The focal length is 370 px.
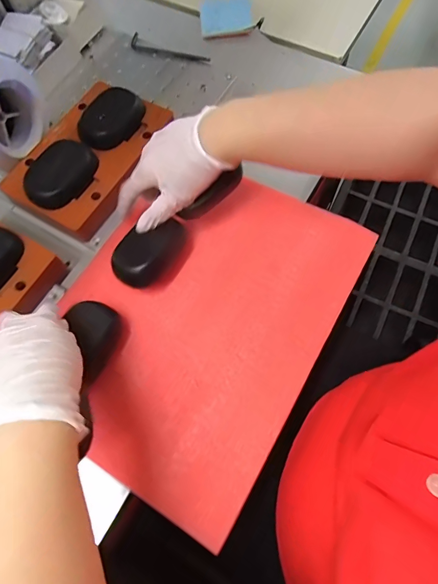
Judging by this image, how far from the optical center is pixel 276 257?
40.8 cm

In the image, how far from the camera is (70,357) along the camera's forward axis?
0.879 feet

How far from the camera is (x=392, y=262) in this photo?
71.4 centimetres

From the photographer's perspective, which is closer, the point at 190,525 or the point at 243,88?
the point at 190,525

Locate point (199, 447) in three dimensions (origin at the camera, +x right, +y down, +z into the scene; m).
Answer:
(-0.017, 0.141, 0.340)

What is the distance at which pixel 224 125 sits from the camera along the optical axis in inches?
12.63

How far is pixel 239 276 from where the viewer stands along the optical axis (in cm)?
40.4

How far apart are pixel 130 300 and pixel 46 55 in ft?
1.256

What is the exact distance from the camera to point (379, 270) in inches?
28.09

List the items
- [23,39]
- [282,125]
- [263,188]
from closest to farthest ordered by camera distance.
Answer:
[282,125], [263,188], [23,39]

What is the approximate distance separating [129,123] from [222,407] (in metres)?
0.342

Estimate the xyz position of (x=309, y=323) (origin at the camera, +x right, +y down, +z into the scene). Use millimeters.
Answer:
(91, 32, 377)

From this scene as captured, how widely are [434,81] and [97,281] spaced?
354 millimetres

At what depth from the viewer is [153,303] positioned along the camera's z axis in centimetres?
39.4

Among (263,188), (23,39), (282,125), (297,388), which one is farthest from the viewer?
(23,39)

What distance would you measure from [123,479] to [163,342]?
0.128m

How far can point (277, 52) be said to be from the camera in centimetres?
53.8

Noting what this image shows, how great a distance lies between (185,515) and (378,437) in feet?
0.587

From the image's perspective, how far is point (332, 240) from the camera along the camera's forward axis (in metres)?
0.408

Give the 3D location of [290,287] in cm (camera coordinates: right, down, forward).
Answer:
(7.5, -0.5, 39.4)

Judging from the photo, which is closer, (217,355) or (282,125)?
(282,125)

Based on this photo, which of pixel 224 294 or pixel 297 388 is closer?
pixel 297 388

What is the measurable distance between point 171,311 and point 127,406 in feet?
0.335
